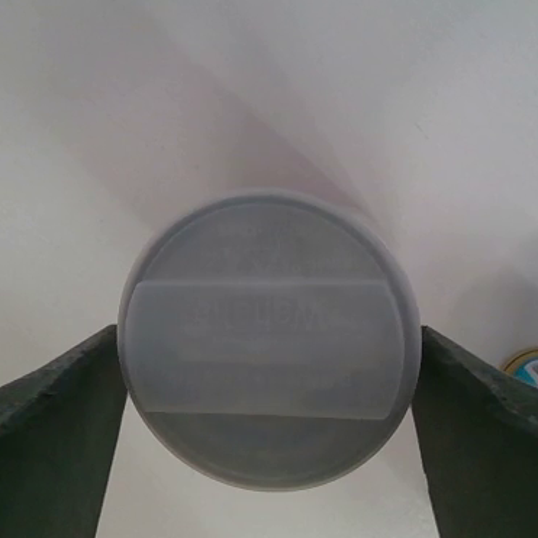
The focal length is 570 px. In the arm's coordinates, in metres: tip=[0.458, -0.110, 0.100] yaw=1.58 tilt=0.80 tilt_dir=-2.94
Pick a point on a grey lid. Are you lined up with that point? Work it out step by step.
Grey lid: at (271, 331)
Where the gripper would land if lowered vertically: (267, 336)
Gap right in the image ≈ 0.007 m
Gap up in the image ≈ 0.009 m
Image right, in the arm's axes = (cos(yaw), sin(yaw)) = (cos(1.58), sin(1.58)) = (-0.009, 1.000)
Image up, in the arm's axes = (-sin(yaw), cos(yaw)) = (-1.000, -0.009)
Move = gap right × image right + gap up × image up = 0.007 × (-0.009, 1.000) + 0.009 × (-1.000, -0.009) = (-0.009, 0.007) m
Goal = tip + move = (0.458, -0.110) + (-0.009, 0.007) = (0.449, -0.103) m
Distance to move = √((-0.009)² + 0.007²) = 0.011 m
Lined up (within 0.02 m)? 0.011 < 0.02, so yes
